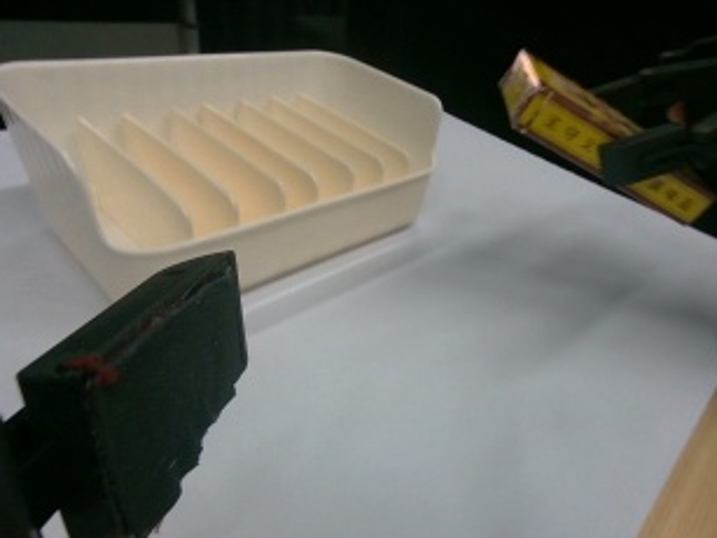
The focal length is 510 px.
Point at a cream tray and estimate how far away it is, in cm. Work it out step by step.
Pixel: (295, 225)
Endpoints: (32, 187), (431, 174)
Size in pixels = √((431 - 32)² + (187 - 174)²) = 399 px
Actual size ≈ 23.0 cm
Depth = focal length × actual size / size in pixels = 510 × 23.0 / 399 = 29.4 cm
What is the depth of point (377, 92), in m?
0.391
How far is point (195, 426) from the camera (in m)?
0.074
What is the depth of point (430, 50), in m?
1.483
